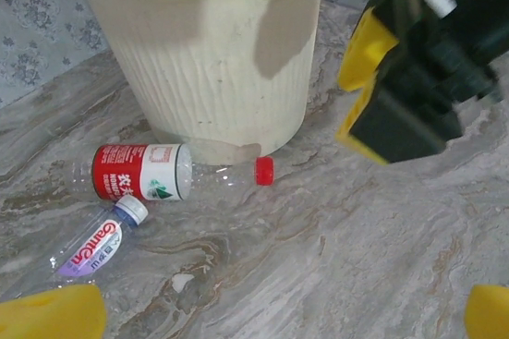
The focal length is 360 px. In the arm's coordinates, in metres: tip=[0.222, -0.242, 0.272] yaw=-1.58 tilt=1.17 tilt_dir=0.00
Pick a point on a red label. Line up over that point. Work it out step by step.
Red label: pixel (136, 171)
Spot straight below the gripper: below the image
Gap right in the image ≈ -0.159 m
Gap up in the image ≈ 0.213 m
Image right, in the arm's axes = (cos(yaw), sin(yaw)) = (cos(-1.58), sin(-1.58)) = (-0.009, -1.000)
Image up, in the arm's axes = (-sin(yaw), cos(yaw)) = (1.000, -0.009)
Move = gap right × image right + gap up × image up = -0.159 × (-0.009, -1.000) + 0.213 × (1.000, -0.009) = (0.214, 0.157) m
Target = tip + move = (0.222, -0.242) + (0.214, 0.157) = (0.436, -0.085) m
Length of the move = √(0.214² + 0.157²) = 0.265 m
Lined up to begin with (within 0.02 m)? 0.265 ≥ 0.02, so no
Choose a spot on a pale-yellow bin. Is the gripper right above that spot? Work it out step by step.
Pale-yellow bin: pixel (210, 67)
Spot straight below the gripper: below the image
Gap right in the image ≈ -0.069 m
Gap up in the image ≈ 0.254 m
Image right, in the arm's axes = (cos(yaw), sin(yaw)) = (cos(-1.58), sin(-1.58)) = (-0.009, -1.000)
Image up, in the arm's axes = (-sin(yaw), cos(yaw)) = (1.000, -0.009)
Move = gap right × image right + gap up × image up = -0.069 × (-0.009, -1.000) + 0.254 × (1.000, -0.009) = (0.255, 0.067) m
Target = tip + move = (0.222, -0.242) + (0.255, 0.067) = (0.477, -0.175) m
Length of the move = √(0.255² + 0.067²) = 0.264 m
Lined up (within 0.02 m)? 0.264 ≥ 0.02, so no
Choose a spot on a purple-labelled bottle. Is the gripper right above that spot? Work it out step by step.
Purple-labelled bottle: pixel (94, 243)
Spot straight below the gripper: below the image
Gap right in the image ≈ -0.180 m
Gap up in the image ≈ 0.132 m
Image right, in the arm's axes = (cos(yaw), sin(yaw)) = (cos(-1.58), sin(-1.58)) = (-0.009, -1.000)
Image up, in the arm's axes = (-sin(yaw), cos(yaw)) = (1.000, -0.009)
Move = gap right × image right + gap up × image up = -0.180 × (-0.009, -1.000) + 0.132 × (1.000, -0.009) = (0.134, 0.179) m
Target = tip + move = (0.222, -0.242) + (0.134, 0.179) = (0.356, -0.063) m
Length of the move = √(0.134² + 0.179²) = 0.224 m
Lined up (within 0.02 m)? 0.224 ≥ 0.02, so no
